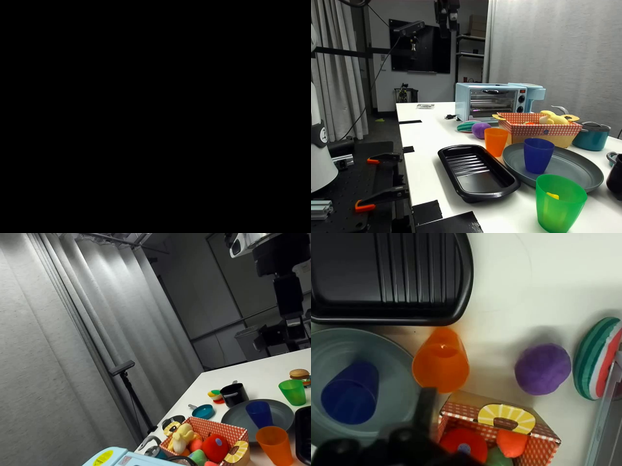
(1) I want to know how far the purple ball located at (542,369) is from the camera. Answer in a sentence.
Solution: Relative to the camera, the purple ball located at (542,369) sits at a depth of 49.8 cm.
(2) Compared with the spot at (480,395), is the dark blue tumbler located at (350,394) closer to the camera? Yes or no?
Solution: Yes.
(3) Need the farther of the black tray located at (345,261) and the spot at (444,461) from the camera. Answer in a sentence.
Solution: For the black tray located at (345,261) versus the spot at (444,461), the deeper object is the black tray located at (345,261).
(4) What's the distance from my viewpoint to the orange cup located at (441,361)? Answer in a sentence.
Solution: The camera sees the orange cup located at (441,361) at a depth of 54.8 cm.
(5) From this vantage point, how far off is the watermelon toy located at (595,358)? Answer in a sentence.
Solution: From the lens, the watermelon toy located at (595,358) is about 50.2 cm away.
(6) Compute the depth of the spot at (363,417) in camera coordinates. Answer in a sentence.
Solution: By my estimate, the spot at (363,417) is 49.5 cm from the camera.
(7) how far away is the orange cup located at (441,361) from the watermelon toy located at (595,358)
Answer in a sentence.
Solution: The 3D distance between the watermelon toy located at (595,358) and the orange cup located at (441,361) comes to 22.3 cm.
